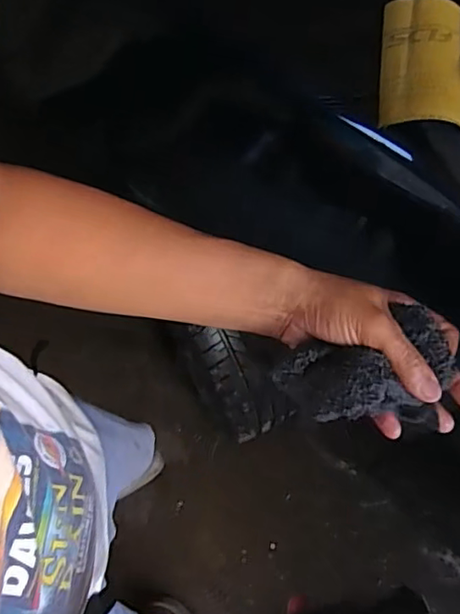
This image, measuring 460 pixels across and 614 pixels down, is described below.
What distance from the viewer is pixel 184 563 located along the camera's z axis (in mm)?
1412

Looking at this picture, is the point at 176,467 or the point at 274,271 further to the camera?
the point at 176,467

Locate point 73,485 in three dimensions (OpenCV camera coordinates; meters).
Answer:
(-0.121, 0.137, 0.466)

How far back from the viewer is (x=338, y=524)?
1420 millimetres

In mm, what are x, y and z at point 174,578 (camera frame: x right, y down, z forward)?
(-126, 628, 1398)

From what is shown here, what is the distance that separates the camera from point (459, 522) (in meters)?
0.852

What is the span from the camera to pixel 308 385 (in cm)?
41.8

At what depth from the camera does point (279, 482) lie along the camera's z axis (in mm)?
1468

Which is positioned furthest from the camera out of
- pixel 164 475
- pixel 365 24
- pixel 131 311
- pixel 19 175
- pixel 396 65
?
pixel 164 475

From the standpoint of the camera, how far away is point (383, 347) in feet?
1.323

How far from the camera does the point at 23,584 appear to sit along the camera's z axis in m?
0.386

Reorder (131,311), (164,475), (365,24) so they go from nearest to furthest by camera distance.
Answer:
(131,311) < (365,24) < (164,475)

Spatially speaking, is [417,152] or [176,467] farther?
[176,467]

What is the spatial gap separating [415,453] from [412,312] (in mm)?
387

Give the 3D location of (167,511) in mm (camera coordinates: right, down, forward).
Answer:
(-149, 495, 1454)

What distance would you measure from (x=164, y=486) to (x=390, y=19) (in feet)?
4.047

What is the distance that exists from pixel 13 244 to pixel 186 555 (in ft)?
3.904

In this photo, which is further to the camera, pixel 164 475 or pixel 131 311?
pixel 164 475

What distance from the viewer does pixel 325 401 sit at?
0.411 metres

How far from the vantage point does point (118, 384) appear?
1509 mm

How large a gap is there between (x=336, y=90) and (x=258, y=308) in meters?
0.800

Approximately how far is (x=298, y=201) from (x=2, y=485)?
1.034m

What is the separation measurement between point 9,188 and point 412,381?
31.5cm
